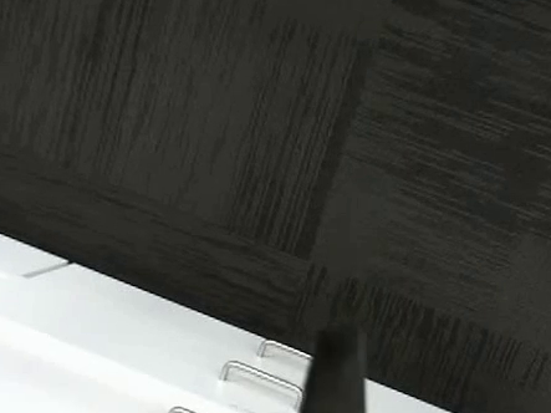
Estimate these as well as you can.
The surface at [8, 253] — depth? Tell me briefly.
The camera sees the surface at [8, 253] at a depth of 1.53 m.
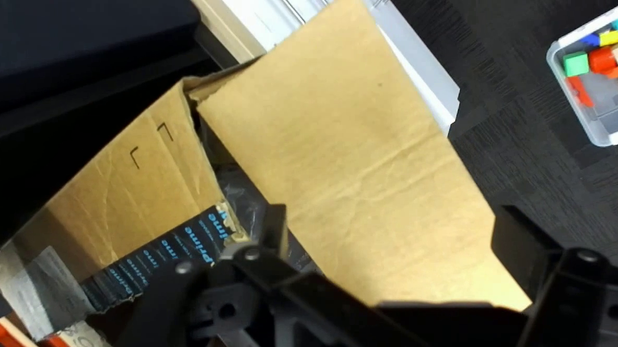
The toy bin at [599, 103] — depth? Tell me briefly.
The camera sees the toy bin at [599, 103] at a depth of 1.15 m.
